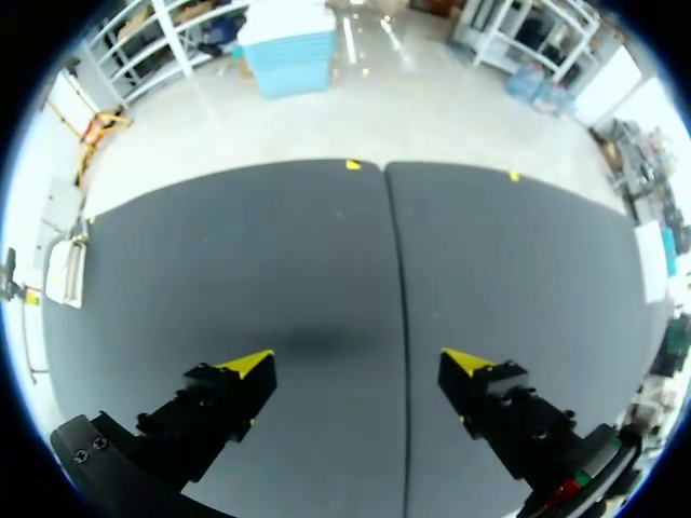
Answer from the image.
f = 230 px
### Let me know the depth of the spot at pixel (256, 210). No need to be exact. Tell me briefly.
About 255 millimeters.

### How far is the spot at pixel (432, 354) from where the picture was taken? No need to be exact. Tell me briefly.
Around 235 millimeters.

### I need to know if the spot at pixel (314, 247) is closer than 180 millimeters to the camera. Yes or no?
No

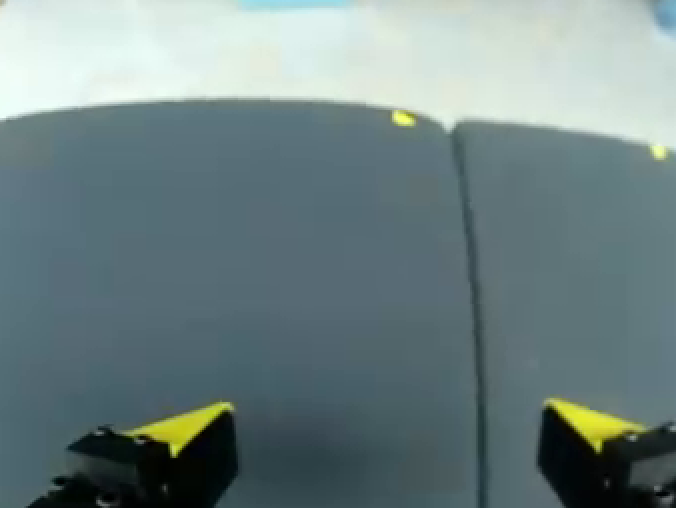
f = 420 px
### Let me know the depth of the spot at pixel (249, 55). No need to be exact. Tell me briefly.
About 1416 millimeters.

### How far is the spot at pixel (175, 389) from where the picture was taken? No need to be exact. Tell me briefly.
Around 242 millimeters.

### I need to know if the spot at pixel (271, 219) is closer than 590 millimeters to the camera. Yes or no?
Yes

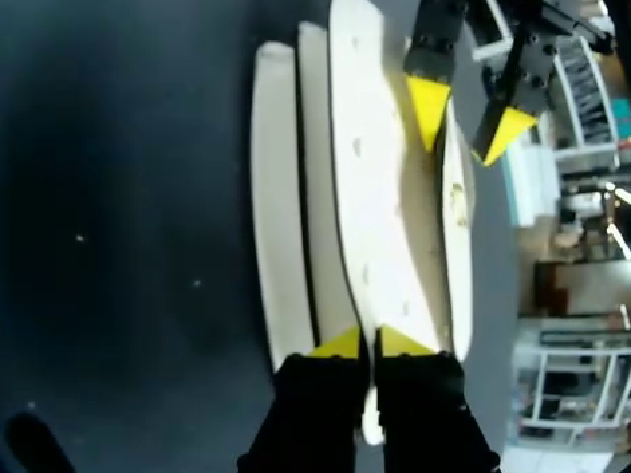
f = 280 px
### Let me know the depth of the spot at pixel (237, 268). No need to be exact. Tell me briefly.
About 128 millimeters.

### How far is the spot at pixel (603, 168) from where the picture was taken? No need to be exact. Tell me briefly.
Around 1715 millimeters.

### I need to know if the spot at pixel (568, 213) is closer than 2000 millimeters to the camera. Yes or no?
No

